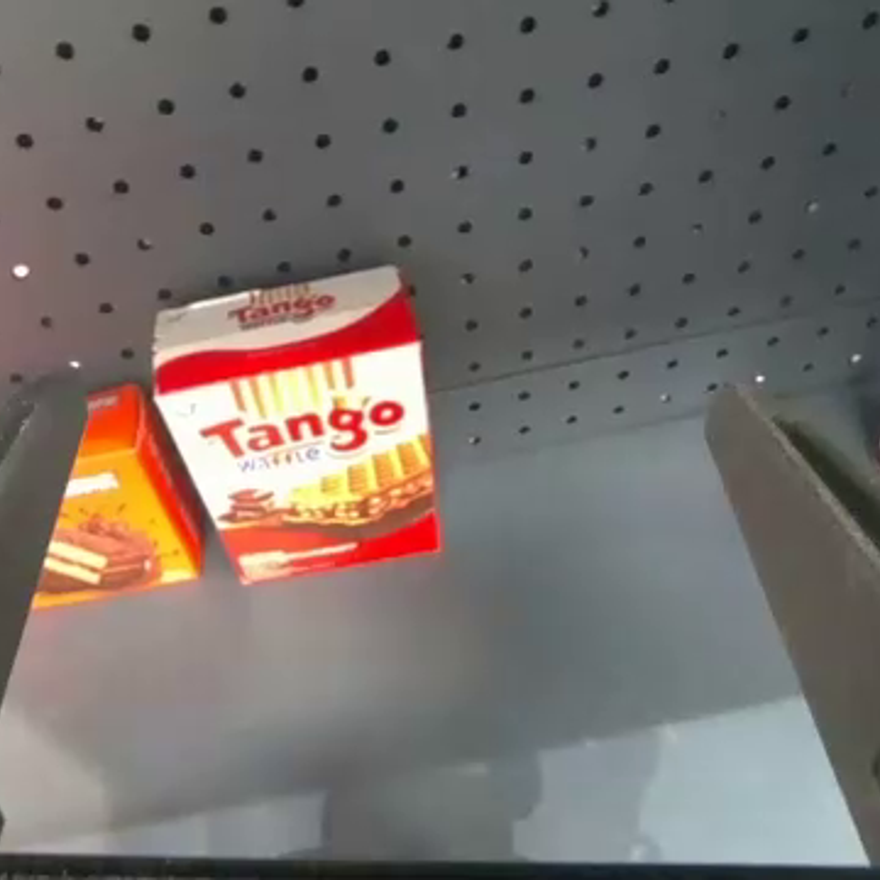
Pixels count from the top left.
The waffle box seen at (287, 363) measures 9.7 centimeters across.
The waffle box seen at (287, 363) lies at roughly 29.2 centimeters from the camera.
